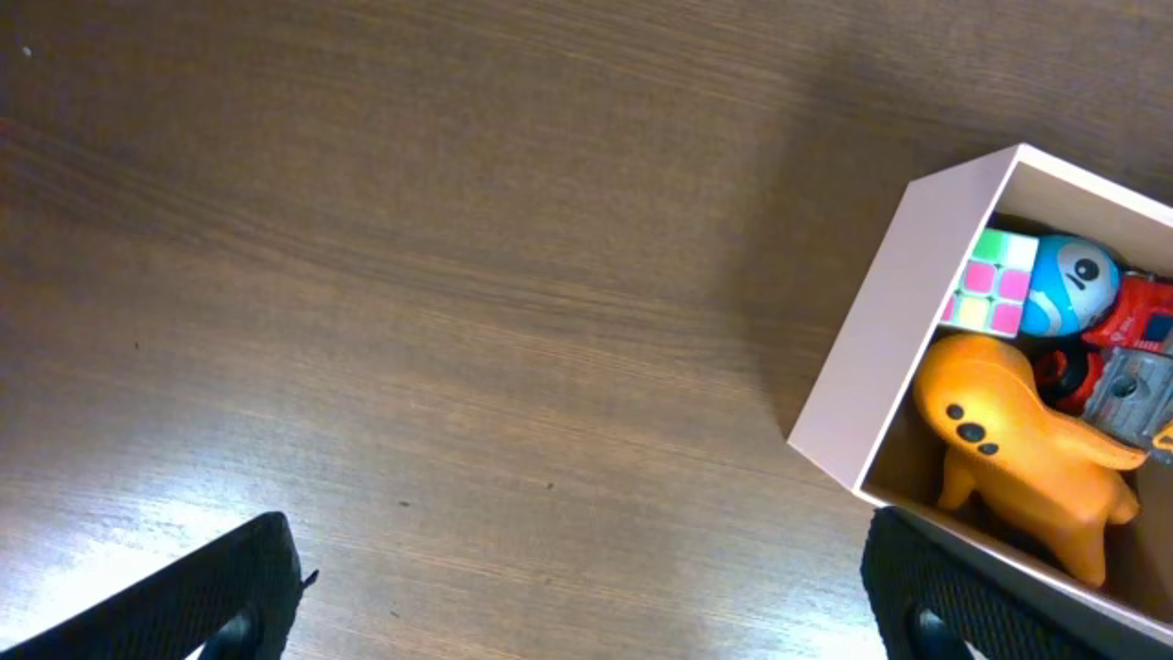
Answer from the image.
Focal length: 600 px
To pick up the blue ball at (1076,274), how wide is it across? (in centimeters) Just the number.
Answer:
4.5
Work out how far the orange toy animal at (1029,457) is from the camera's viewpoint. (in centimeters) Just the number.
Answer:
32.1
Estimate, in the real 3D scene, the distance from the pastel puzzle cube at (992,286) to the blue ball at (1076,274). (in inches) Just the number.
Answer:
1.8
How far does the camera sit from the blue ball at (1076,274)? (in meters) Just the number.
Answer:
0.325
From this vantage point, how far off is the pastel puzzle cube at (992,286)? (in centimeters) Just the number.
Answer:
32.8
